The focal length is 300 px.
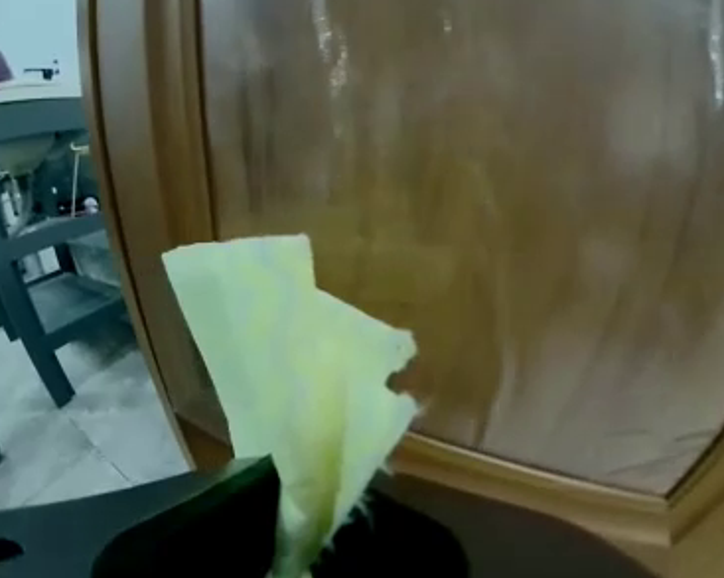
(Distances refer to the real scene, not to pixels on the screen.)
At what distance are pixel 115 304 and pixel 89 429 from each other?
1.151ft

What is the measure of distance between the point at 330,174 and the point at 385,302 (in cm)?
3.7

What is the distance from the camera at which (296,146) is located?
0.072 meters

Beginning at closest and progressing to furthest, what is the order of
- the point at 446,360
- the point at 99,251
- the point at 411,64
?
the point at 411,64, the point at 446,360, the point at 99,251

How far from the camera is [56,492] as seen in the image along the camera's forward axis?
0.316m

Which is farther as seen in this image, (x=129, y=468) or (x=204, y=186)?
(x=129, y=468)

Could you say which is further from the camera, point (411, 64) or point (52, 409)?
point (52, 409)

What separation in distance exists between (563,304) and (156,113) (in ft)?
0.409

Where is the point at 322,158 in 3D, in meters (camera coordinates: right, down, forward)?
(-0.009, -0.032, 0.071)

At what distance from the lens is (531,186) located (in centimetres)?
5.9

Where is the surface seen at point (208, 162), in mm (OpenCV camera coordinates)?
(-46, -40, 81)

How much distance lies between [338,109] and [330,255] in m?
0.037

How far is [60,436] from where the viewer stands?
0.427 metres

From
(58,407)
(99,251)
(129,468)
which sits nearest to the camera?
(129,468)

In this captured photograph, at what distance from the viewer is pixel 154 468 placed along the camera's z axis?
436mm

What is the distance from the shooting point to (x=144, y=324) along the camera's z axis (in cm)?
11.9

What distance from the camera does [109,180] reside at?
91 millimetres

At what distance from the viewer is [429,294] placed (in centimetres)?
7.5

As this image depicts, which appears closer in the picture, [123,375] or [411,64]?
[411,64]

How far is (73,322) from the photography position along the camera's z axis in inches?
21.49

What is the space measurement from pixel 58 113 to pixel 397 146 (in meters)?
0.839

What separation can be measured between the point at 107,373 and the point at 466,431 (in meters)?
0.967

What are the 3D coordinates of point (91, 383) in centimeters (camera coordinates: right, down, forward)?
(-74.6, 26.6, 59.9)
